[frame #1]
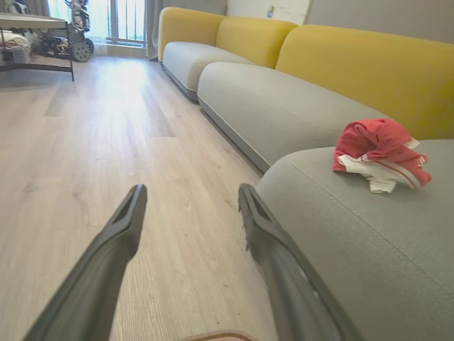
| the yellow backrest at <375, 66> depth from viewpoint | 1.17 m |
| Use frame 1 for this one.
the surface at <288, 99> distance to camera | 0.99 m |
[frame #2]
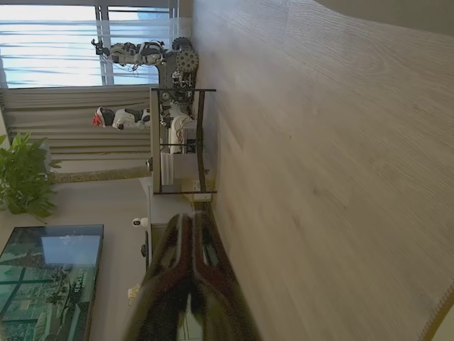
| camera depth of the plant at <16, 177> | 3.23 m |
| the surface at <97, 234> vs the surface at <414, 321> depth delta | 2.18 m |
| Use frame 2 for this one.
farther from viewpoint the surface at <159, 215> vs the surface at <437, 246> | the surface at <159, 215> |
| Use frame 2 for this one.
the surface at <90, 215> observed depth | 3.08 m |
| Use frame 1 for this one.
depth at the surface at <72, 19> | 2.29 m |
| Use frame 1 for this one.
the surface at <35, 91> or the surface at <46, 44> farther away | the surface at <46, 44> |
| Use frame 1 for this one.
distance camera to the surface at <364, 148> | 0.47 m |
